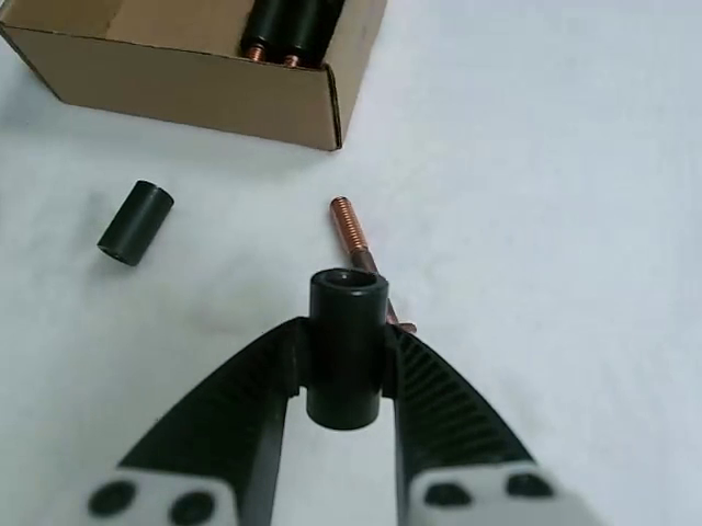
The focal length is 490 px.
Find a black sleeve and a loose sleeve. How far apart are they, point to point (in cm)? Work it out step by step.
Black sleeve: pixel (347, 328), depth ≈ 12.3 cm
Loose sleeve: pixel (136, 223), depth ≈ 21.0 cm
Gap across the image ≈ 9.7 cm
Depth gap = 21.0 - 12.3 = 8.7 cm
Straight-line distance = √(gap across the image² + depth gap²) = √(9.7² + 8.7²) = 13.0 cm
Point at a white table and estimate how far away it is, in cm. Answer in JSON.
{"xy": [570, 166], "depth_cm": 22.9}
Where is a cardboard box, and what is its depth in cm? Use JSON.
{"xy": [197, 92], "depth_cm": 22.1}
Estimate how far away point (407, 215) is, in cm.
22.3
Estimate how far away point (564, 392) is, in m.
0.191
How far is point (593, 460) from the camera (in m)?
0.181
